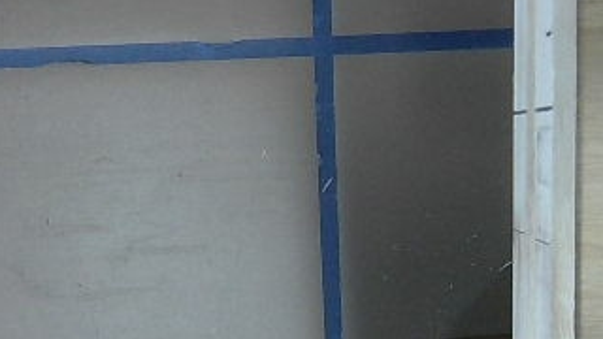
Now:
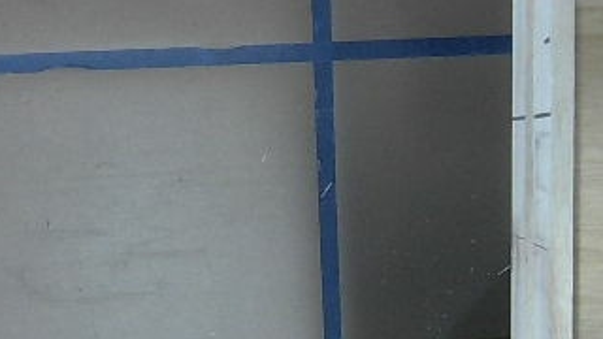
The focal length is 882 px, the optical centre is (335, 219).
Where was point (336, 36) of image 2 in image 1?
[336, 31]
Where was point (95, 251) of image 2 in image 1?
[95, 247]
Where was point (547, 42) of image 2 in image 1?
[549, 35]
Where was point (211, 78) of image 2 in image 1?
[211, 73]
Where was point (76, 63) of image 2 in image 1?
[75, 58]
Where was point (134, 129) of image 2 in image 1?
[134, 124]
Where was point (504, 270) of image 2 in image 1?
[505, 265]
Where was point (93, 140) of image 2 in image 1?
[92, 135]
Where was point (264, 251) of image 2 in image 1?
[265, 247]
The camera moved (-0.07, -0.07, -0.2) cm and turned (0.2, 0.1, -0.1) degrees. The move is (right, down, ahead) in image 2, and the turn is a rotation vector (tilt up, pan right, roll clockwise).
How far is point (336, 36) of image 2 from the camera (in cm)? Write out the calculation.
Match in image 1: (336, 31)
Lens distortion: small
Corrected for the turn = (336, 31) rotated by (-0.2, -0.1, 0.1) degrees = (335, 34)
Parallax in y = 34 - 36 = -2 px, too small to triangulate
Estimated depth ≈ 45.7 cm
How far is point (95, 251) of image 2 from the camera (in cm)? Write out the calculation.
Match in image 1: (95, 247)
Lens distortion: small
Corrected for the turn = (95, 247) rotated by (-0.2, -0.1, 0.1) degrees = (93, 250)
Parallax in x = 93 - 95 = -2 px, too small to triangulate
Estimated depth ≈ 47.6 cm
